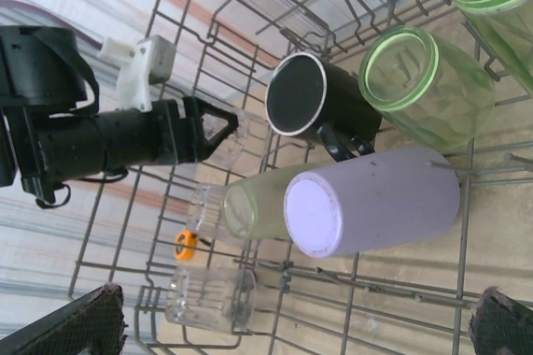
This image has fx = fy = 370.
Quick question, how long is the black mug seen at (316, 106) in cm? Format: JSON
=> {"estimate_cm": 11.6}
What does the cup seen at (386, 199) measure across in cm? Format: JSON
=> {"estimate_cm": 6.3}
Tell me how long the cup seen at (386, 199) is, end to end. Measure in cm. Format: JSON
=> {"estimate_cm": 13.1}
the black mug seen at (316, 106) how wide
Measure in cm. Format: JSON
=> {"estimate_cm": 6.9}
